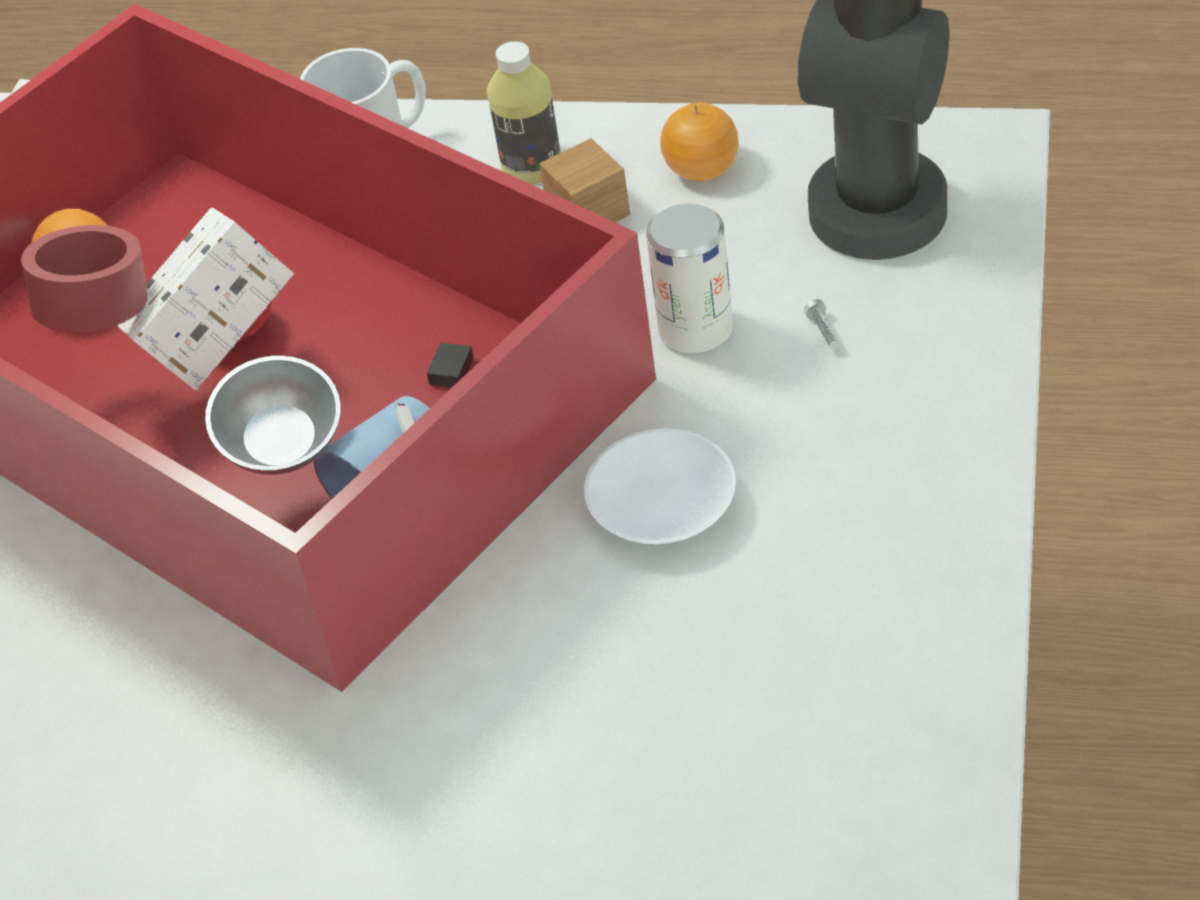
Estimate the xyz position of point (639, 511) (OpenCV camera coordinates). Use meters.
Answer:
(0.032, 0.050, 1.811)

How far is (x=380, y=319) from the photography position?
200.0 cm

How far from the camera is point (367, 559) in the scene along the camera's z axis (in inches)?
66.05

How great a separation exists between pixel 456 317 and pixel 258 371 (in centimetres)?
23.6

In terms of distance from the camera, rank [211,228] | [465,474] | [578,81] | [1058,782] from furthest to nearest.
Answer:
[578,81] > [1058,782] > [211,228] > [465,474]

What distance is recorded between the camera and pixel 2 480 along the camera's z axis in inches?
75.59

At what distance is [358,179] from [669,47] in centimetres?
150.1

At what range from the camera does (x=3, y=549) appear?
1.87m

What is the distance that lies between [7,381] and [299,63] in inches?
71.53

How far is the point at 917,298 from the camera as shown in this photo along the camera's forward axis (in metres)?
1.95

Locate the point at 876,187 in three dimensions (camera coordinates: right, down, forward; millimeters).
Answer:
(243, -230, 1952)

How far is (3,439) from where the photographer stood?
1.86m

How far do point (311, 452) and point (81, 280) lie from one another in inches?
9.61

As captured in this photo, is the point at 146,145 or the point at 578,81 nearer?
the point at 146,145

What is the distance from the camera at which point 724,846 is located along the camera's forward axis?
5.231 feet

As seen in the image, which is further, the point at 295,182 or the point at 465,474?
the point at 295,182

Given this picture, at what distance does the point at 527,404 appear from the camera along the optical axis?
69.55 inches
